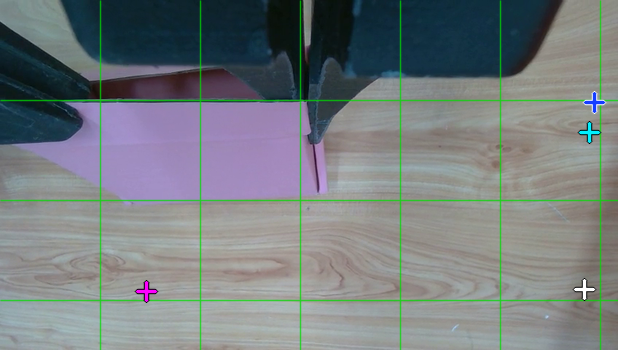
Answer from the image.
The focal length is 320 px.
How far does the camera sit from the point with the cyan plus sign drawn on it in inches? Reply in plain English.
Roughly 7.3 in.
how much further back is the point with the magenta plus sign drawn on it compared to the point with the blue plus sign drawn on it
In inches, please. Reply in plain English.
The point with the magenta plus sign drawn on it is 2.7 in farther back.
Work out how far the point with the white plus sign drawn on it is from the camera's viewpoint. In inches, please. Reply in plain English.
8.6 in, roughly.
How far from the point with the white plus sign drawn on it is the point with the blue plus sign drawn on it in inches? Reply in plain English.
It comes to 5.2 in.
